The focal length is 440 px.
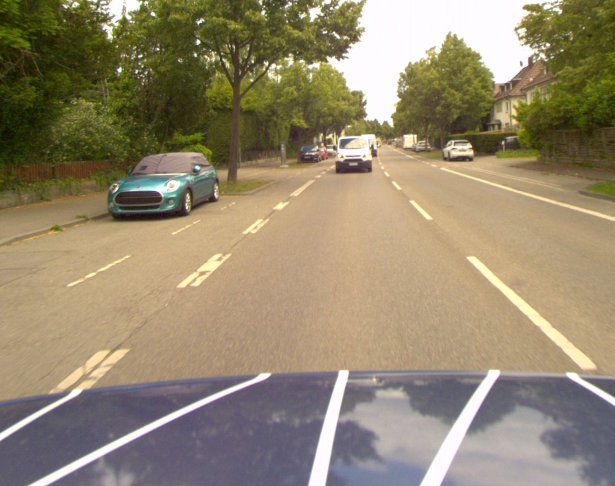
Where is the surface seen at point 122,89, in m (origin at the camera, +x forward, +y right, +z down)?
(17.54, -7.31, -6.14)

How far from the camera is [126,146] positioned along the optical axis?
1740 cm

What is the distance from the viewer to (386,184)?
17.1 metres

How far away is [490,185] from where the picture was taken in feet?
50.0

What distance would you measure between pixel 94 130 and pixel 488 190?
13310 millimetres

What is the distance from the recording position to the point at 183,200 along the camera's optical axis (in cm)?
1014

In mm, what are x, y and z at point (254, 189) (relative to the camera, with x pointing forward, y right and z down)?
(15964, -1810, -1925)

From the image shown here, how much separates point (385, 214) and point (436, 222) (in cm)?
149

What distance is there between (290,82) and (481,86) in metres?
16.6

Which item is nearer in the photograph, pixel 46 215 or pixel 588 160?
pixel 46 215

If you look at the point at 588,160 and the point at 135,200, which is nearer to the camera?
the point at 135,200

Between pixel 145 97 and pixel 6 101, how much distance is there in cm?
792

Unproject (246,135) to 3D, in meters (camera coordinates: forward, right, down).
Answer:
(30.28, -4.09, -7.45)

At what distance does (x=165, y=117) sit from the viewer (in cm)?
1987

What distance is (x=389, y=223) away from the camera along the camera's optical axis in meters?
9.20

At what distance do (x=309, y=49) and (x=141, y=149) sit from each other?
7843 mm

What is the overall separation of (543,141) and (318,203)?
693 inches

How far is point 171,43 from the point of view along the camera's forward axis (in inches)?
565

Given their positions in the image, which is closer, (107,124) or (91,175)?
(91,175)

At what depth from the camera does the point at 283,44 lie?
1361 cm

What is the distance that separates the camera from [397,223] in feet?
29.9

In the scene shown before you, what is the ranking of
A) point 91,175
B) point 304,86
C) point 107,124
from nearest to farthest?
point 91,175 → point 107,124 → point 304,86

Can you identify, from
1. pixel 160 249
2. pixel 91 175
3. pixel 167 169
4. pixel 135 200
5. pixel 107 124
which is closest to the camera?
pixel 160 249
